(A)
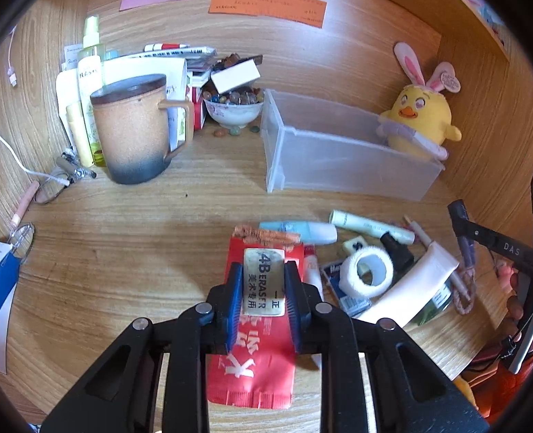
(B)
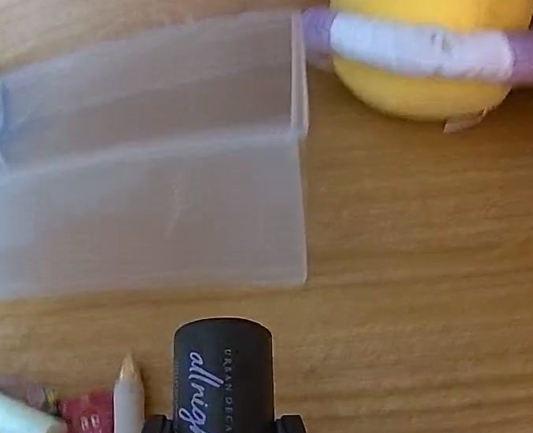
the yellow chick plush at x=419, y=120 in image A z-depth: 0.30 meters
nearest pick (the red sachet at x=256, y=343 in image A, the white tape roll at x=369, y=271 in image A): the red sachet
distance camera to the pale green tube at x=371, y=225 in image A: 0.20 meters
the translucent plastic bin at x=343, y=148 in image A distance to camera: 0.20 meters
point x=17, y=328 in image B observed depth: 0.21 meters
